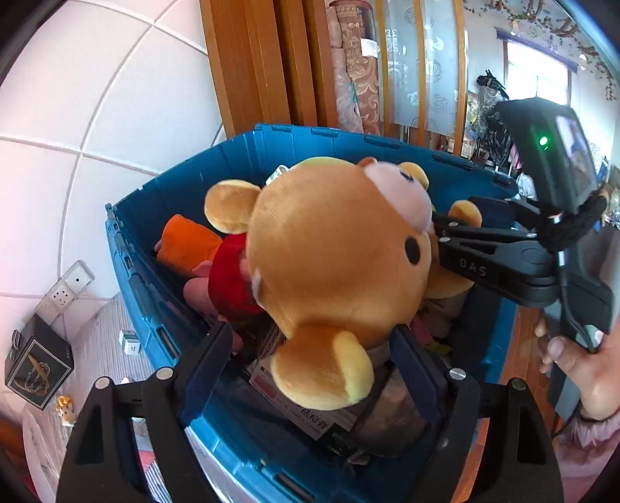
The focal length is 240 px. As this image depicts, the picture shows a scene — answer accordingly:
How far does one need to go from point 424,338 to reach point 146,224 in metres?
0.500

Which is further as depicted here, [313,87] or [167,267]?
[313,87]

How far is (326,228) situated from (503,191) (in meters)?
0.298

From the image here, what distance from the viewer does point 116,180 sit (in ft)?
1.515

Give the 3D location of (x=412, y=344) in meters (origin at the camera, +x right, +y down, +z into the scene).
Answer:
(0.046, 0.038, 0.093)

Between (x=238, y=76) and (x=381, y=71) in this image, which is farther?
(x=381, y=71)

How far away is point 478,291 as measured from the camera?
220mm

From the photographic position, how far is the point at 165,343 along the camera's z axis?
0.123 m

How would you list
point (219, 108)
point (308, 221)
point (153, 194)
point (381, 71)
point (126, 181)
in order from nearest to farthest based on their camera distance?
point (308, 221) → point (153, 194) → point (126, 181) → point (219, 108) → point (381, 71)

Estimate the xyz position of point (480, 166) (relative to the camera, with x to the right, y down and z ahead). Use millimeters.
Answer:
(240, -129, 249)

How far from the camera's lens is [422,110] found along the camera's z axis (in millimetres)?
904

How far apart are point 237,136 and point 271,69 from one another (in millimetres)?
298

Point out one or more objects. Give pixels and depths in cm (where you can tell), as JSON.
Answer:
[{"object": "black box", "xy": [35, 368]}, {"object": "blue plastic crate", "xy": [271, 147], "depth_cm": 51.4}, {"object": "brown plush bear", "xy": [329, 248], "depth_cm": 10.9}, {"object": "red plush", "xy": [233, 279]}, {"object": "orange plush", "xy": [186, 244], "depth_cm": 31.5}]

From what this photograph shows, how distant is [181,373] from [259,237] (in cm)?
7.3

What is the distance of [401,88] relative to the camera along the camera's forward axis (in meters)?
0.849

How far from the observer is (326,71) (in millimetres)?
638

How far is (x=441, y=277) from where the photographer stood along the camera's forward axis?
15.7 cm

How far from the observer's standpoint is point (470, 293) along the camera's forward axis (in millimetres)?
234
